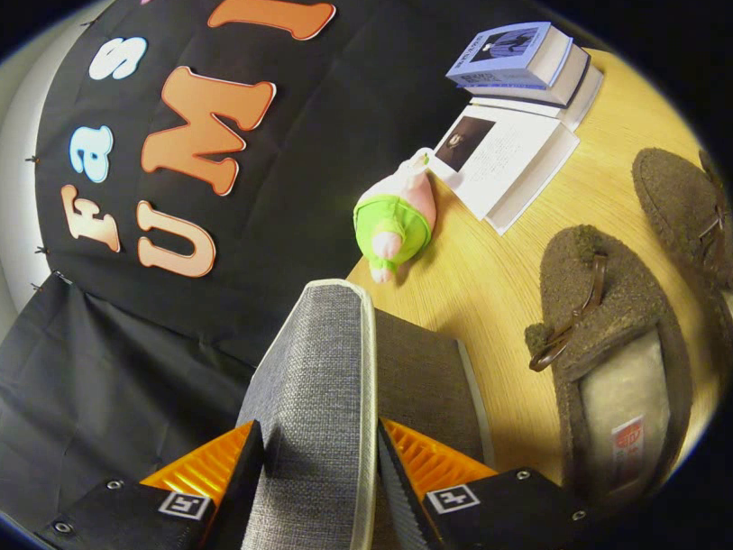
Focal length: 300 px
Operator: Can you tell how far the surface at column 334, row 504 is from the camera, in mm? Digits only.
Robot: 84
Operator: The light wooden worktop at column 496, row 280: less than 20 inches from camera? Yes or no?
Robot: yes
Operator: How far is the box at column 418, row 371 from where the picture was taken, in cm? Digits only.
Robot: 19.9
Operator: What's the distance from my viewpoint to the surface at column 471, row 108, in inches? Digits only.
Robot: 16.5
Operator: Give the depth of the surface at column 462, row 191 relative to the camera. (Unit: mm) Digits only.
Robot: 358
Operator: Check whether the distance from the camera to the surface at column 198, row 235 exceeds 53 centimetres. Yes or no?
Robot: yes
